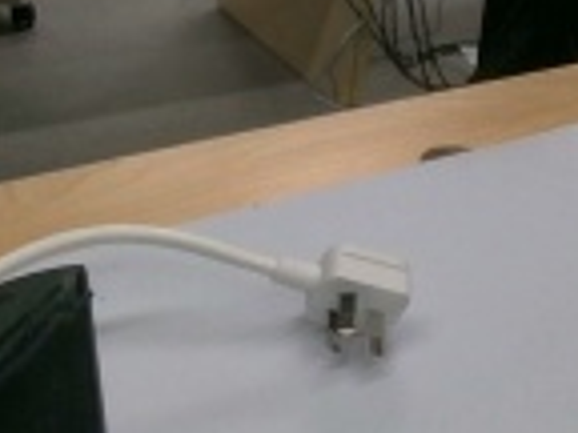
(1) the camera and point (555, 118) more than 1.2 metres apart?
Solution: no
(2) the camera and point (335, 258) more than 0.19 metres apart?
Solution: yes
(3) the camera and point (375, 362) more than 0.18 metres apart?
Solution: yes
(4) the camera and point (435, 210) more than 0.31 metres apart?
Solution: yes
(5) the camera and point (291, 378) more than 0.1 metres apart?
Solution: yes
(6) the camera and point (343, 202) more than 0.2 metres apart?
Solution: yes
